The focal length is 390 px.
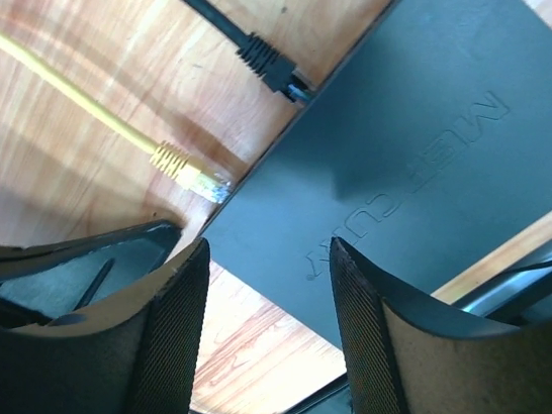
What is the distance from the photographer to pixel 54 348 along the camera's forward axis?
4.6 cm

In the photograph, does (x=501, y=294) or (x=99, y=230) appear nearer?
(x=501, y=294)

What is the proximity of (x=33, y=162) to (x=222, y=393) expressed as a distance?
0.200 meters

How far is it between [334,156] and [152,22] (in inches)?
3.80

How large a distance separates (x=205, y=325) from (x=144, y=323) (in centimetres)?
18.5

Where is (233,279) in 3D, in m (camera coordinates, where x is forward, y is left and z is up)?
(0.229, 0.025, -0.042)

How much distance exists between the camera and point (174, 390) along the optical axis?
0.099 metres

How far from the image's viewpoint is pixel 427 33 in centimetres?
12.8

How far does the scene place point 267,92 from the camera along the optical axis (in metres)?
0.172

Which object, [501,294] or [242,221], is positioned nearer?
[242,221]

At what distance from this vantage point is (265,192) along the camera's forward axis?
0.168 metres

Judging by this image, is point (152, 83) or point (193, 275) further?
point (152, 83)

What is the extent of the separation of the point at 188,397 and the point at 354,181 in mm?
98

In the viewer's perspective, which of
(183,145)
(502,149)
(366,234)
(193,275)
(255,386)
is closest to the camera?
(193,275)

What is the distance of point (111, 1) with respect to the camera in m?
0.163

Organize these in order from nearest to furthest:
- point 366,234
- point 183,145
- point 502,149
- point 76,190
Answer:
point 502,149 → point 366,234 → point 183,145 → point 76,190

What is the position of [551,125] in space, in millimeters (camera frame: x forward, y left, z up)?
(136, -97, 29)

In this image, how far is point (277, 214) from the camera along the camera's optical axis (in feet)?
0.566

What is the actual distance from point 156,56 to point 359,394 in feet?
0.506

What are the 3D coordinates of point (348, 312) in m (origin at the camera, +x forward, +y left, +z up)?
(0.121, -0.022, -0.032)

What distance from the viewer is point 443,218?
0.161 meters

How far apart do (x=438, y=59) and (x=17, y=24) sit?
0.594ft

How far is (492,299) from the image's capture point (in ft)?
0.667
